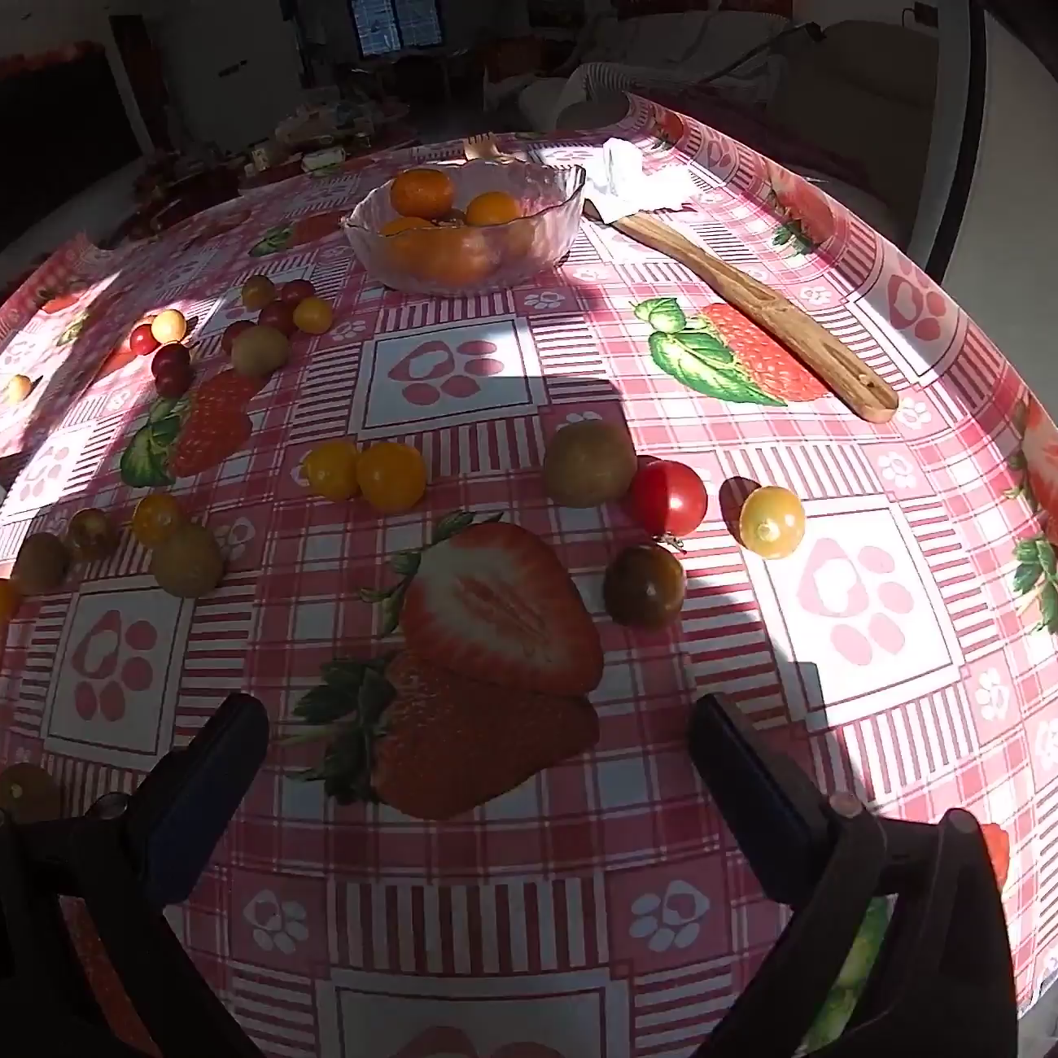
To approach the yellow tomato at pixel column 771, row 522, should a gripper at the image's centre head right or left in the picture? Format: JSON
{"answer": "right"}
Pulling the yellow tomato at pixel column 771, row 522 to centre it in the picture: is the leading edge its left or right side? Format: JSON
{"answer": "left"}
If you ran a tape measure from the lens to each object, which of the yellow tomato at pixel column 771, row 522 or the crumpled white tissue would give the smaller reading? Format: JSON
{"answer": "the yellow tomato"}
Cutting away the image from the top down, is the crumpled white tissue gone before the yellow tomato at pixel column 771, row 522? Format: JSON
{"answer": "yes"}
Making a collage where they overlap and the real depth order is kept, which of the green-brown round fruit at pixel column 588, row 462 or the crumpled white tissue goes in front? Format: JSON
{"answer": "the green-brown round fruit"}
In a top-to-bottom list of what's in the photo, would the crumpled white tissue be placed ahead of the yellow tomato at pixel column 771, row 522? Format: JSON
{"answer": "yes"}
